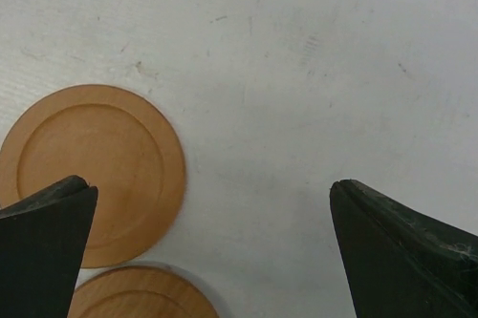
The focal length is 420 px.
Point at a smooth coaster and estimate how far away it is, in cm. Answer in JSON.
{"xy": [94, 134], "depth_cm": 20.5}
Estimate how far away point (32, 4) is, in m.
0.211
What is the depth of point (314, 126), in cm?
22.3
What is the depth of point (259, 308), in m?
0.212
